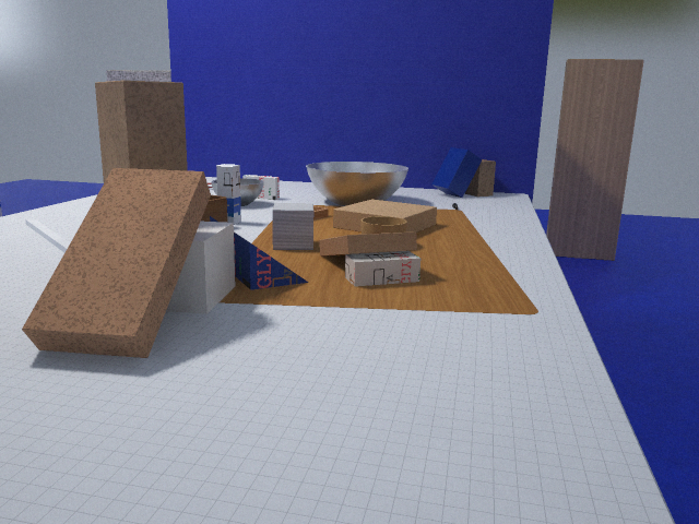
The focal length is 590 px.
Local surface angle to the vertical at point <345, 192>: 38°
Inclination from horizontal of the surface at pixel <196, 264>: 90°
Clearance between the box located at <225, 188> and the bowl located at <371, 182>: 180mm
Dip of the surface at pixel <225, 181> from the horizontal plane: 90°
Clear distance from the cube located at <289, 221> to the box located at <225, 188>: 122mm
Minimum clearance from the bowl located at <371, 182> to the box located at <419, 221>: 53mm
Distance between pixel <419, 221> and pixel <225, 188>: 295mm
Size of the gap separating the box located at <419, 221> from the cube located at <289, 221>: 88mm
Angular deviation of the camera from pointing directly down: 75°
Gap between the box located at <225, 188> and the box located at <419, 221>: 147mm
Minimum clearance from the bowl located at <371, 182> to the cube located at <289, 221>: 235mm
